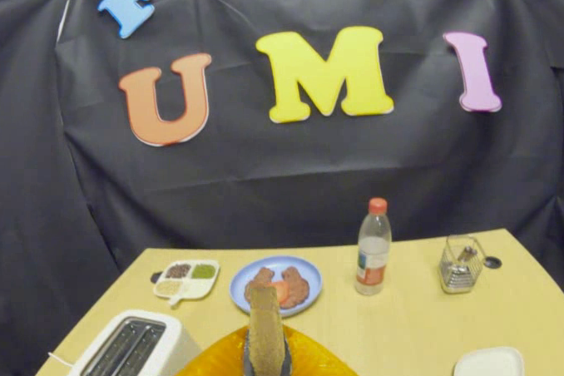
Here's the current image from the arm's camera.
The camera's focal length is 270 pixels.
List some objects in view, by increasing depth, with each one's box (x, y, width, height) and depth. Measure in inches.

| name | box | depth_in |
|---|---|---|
| clear plastic bottle | [355, 198, 37, 97] | 17.9 |
| brown meat piece | [280, 266, 29, 43] | 21.8 |
| blue plate | [230, 255, 92, 63] | 23.8 |
| yellow letter M | [256, 26, 137, 97] | 24.8 |
| orange letter U | [119, 53, 92, 93] | 30.4 |

